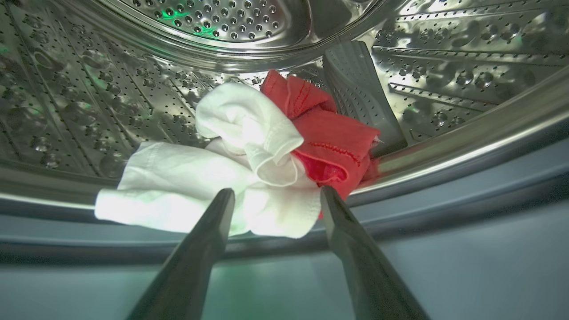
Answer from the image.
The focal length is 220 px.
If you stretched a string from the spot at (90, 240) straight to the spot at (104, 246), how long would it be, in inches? approx. 0.3 in
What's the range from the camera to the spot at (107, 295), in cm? approx. 11.3 cm
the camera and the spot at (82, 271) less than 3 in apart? no
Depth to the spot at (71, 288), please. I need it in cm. approx. 11.0 cm
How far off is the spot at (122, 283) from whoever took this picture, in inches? approx. 4.7 in
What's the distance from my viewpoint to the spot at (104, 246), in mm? approx. 125 mm
